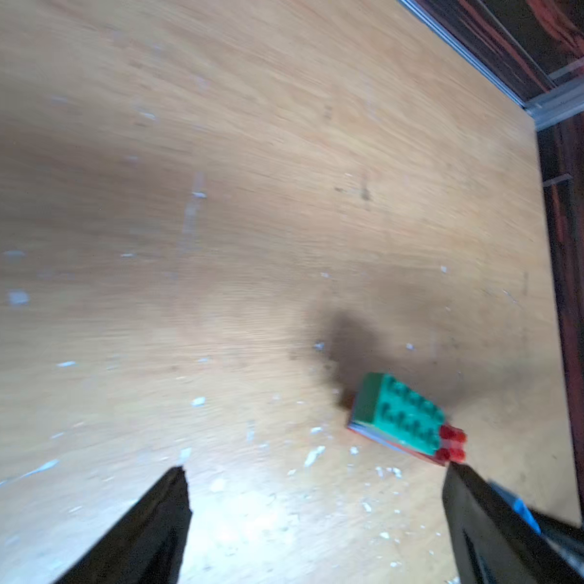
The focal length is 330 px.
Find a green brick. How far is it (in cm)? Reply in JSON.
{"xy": [393, 412], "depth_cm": 20.9}
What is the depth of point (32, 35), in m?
0.181
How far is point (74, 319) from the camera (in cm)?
17.8
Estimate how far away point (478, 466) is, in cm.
39.9
